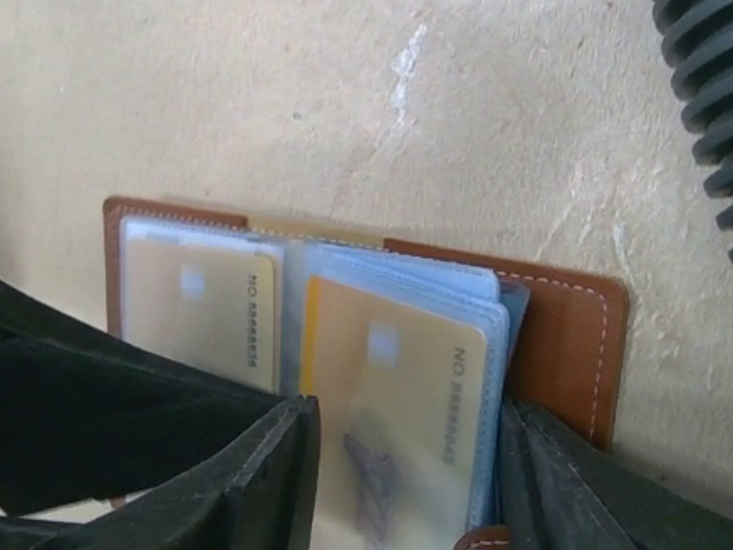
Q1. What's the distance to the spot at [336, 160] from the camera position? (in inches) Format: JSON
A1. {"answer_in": 7.2}

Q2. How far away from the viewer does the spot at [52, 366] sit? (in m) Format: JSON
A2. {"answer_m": 0.164}

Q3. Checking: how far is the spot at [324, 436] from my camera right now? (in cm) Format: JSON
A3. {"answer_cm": 17.6}

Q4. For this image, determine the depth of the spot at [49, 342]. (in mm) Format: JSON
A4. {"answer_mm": 162}

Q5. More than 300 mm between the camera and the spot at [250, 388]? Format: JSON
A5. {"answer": false}

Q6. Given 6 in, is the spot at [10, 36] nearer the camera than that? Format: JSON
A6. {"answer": false}

